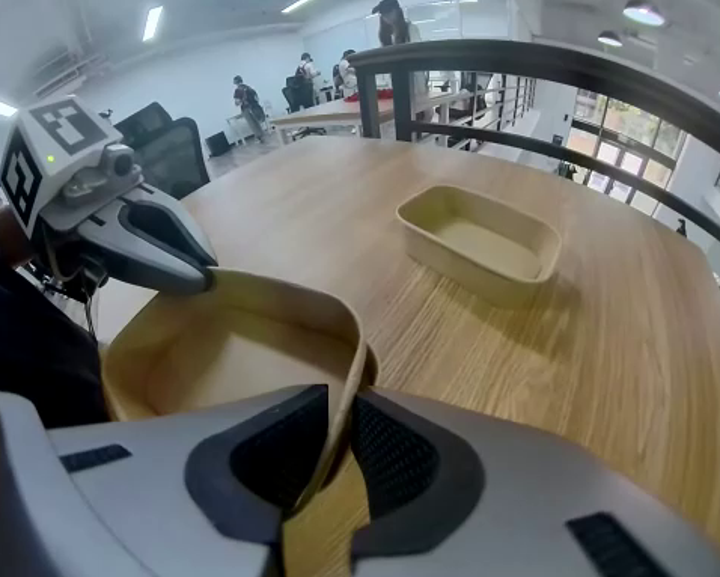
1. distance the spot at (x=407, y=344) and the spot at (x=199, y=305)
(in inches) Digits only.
7.0
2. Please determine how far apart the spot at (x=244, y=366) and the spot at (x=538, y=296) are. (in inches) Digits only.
11.0
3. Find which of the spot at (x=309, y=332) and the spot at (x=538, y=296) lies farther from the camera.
spot at (x=538, y=296)
